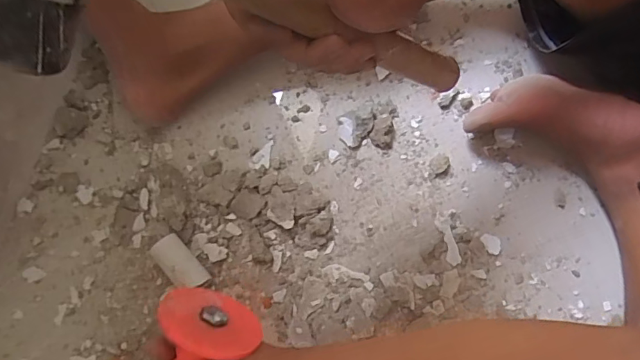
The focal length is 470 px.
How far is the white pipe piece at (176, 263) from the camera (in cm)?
47.8
